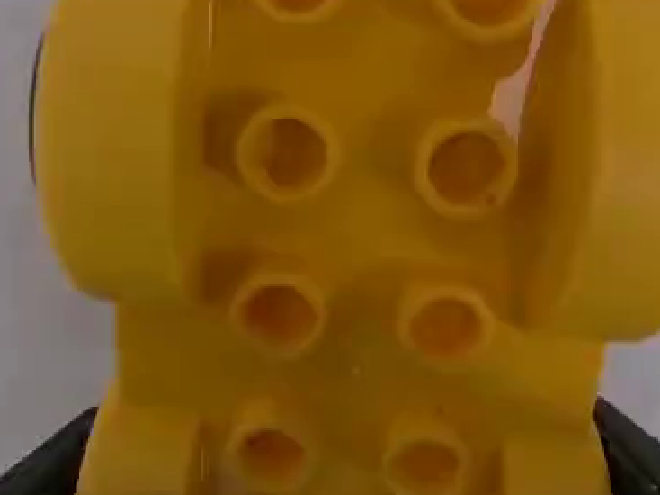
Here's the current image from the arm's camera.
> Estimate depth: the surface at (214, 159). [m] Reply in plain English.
From the lens, the surface at (214, 159) is about 0.067 meters away.
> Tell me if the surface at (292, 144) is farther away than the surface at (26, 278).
nope
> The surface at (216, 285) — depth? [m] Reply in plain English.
From where the picture was taken, the surface at (216, 285) is about 0.071 meters away.
